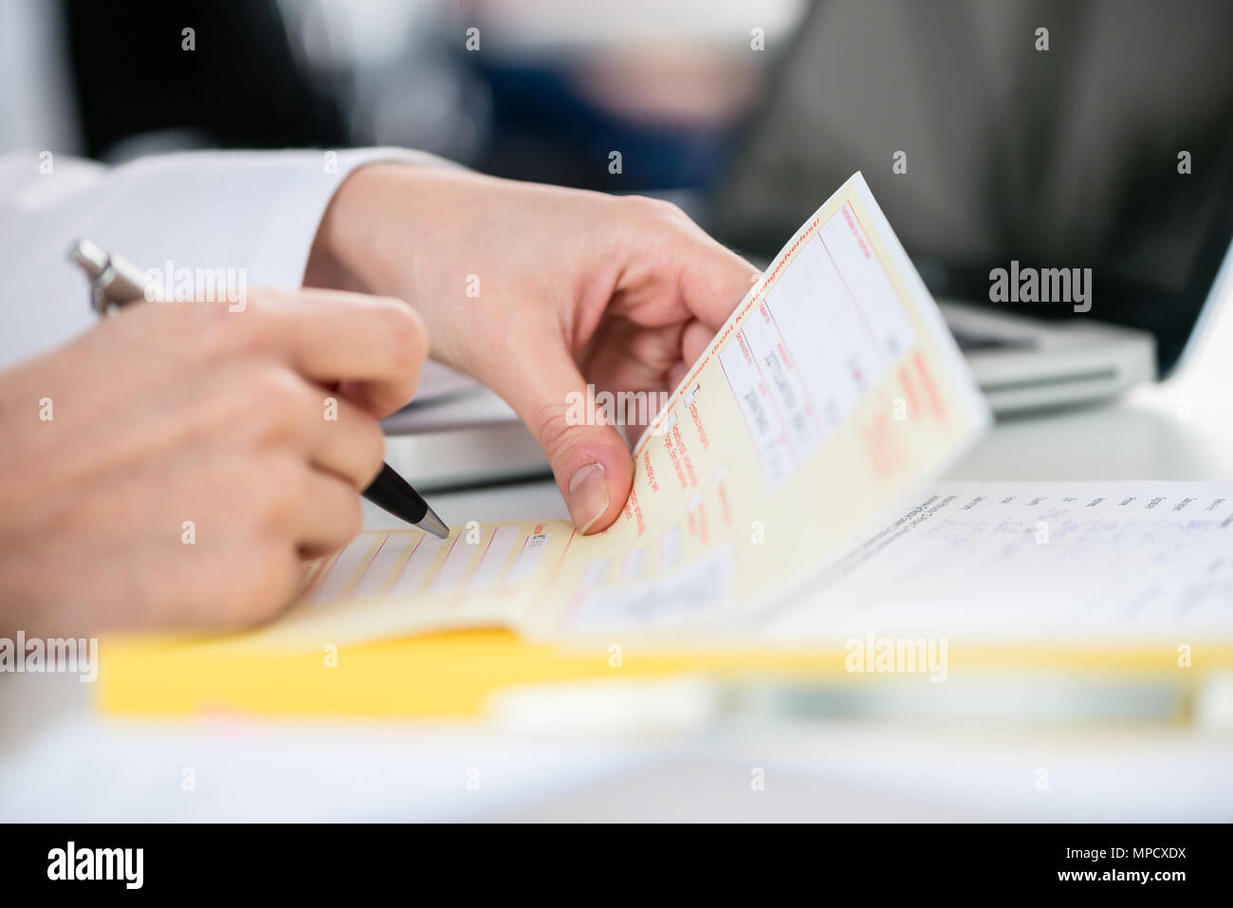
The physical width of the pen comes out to 0.012 m.
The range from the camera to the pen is 0.362 m.
